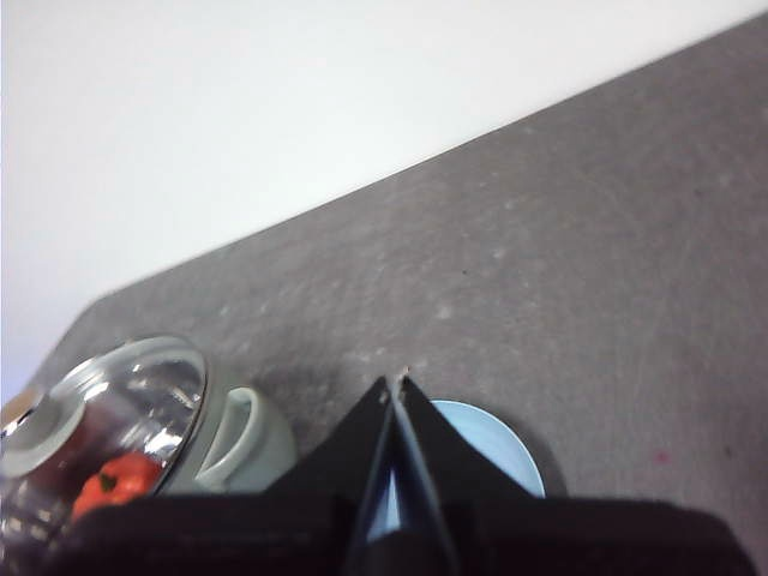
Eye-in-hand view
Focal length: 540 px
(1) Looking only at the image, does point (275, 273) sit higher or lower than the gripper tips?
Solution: higher
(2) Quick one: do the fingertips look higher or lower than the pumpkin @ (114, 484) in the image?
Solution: higher
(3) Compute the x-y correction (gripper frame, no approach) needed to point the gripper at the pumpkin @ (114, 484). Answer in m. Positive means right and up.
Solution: (-0.215, -0.222)
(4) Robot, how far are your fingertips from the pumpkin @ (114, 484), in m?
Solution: 0.380
